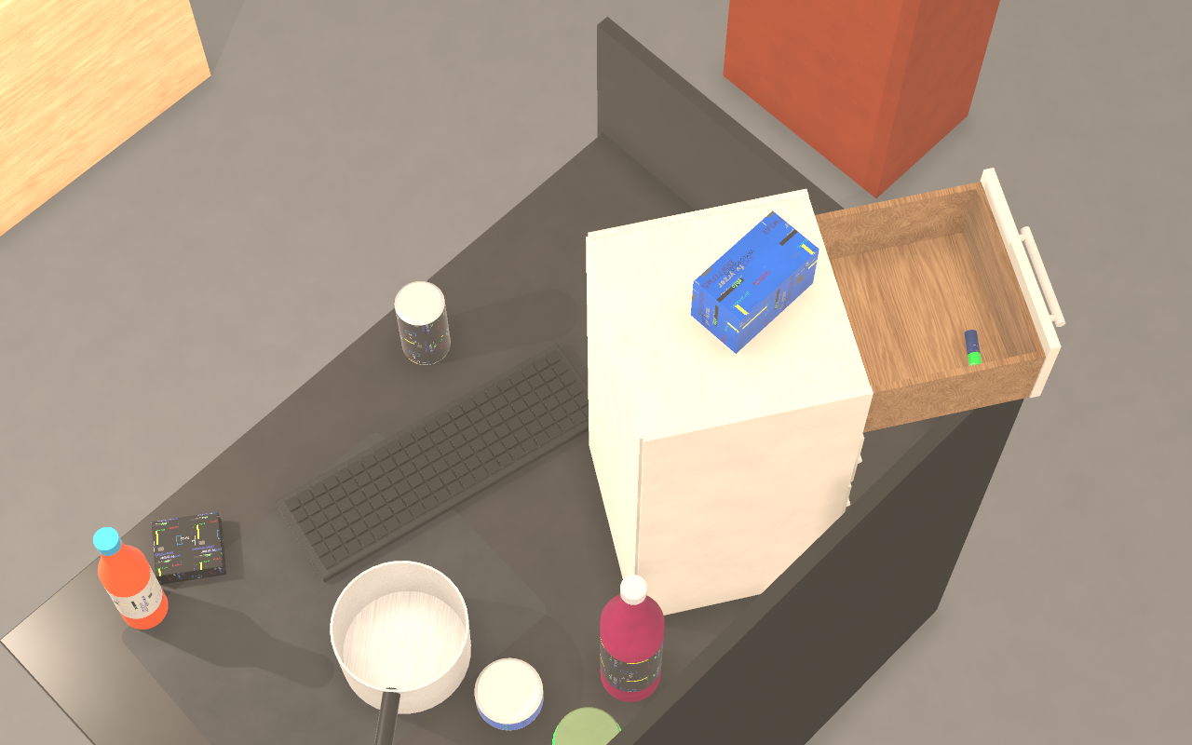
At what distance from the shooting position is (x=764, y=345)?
2.190 metres

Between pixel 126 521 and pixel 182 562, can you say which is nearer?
pixel 182 562

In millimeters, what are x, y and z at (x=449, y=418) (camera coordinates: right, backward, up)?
(-195, -2734, -61)

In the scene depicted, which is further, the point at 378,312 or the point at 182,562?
the point at 378,312

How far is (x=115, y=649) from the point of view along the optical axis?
2608 millimetres

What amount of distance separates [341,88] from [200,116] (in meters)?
0.257

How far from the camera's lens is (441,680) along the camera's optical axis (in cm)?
250.4

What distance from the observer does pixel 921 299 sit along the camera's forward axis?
2364 mm

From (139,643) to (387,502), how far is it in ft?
1.184

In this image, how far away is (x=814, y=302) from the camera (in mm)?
2214

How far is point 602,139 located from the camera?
2954 millimetres

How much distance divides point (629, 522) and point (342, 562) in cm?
43.8

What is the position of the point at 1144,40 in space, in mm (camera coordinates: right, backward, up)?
(1005, -3769, 608)

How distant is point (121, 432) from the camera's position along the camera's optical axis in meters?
3.417

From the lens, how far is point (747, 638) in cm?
229.4

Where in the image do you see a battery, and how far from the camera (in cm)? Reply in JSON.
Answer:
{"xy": [972, 347], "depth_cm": 231.9}

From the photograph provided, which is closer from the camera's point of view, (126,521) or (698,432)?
(698,432)

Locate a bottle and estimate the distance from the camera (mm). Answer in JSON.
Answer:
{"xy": [129, 581], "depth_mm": 2491}

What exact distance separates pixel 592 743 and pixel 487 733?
195 mm
